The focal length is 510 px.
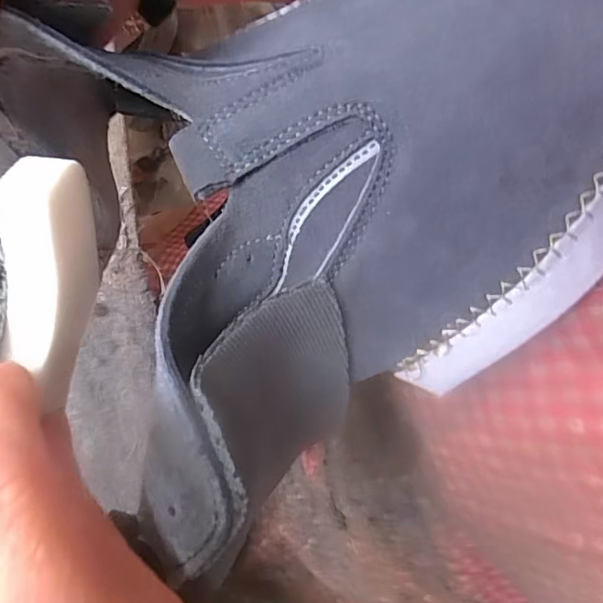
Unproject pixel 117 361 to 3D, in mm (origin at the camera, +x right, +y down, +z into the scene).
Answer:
(-121, 39, 317)

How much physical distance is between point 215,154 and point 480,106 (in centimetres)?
7.2

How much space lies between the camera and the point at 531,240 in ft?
0.501

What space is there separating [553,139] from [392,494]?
0.866 ft

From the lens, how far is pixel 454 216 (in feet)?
0.503

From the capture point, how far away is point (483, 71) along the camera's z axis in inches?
5.76

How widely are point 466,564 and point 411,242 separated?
24.2 cm

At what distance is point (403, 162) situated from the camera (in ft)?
0.490

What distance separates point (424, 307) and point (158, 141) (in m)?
0.635

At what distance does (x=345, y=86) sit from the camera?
0.145 meters

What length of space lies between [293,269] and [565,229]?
0.243ft

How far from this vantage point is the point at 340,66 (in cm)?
14.9

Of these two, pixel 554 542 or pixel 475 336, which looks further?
pixel 554 542

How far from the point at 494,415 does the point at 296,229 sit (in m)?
0.113

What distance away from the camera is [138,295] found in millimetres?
332

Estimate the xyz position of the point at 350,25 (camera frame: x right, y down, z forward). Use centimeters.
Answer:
(1.4, -8.9, 16.8)

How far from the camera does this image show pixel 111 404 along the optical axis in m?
0.310

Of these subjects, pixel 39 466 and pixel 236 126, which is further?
pixel 236 126

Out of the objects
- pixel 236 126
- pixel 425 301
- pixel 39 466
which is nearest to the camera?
pixel 39 466

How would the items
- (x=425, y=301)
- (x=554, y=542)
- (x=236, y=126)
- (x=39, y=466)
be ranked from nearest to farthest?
1. (x=39, y=466)
2. (x=236, y=126)
3. (x=425, y=301)
4. (x=554, y=542)

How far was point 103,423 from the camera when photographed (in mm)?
306

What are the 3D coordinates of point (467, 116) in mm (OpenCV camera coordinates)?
(43, -50, 147)

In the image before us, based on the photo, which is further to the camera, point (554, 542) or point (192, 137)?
point (554, 542)
